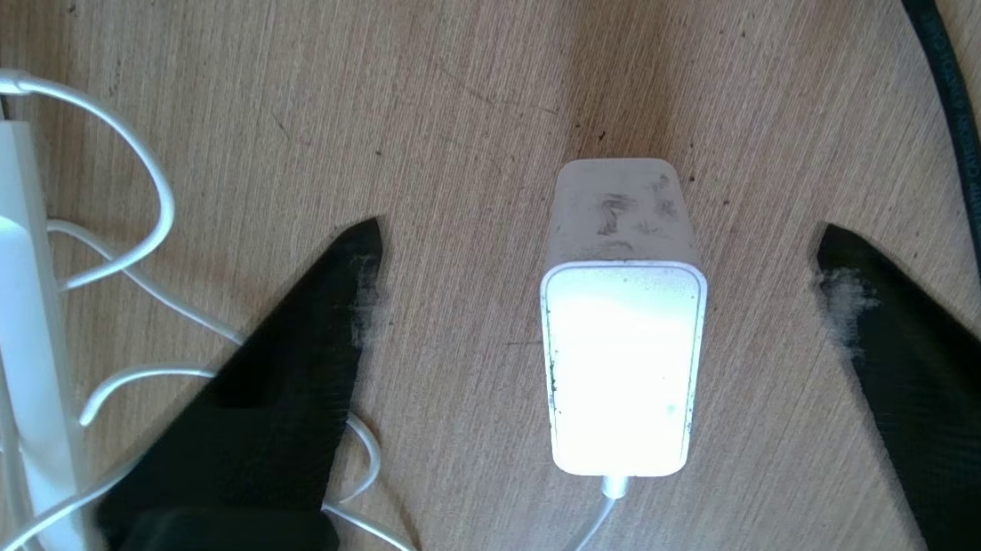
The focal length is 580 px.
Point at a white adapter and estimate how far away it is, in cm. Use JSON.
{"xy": [625, 281], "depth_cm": 9.3}
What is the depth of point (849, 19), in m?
0.13
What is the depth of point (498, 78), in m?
0.14
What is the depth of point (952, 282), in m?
0.15
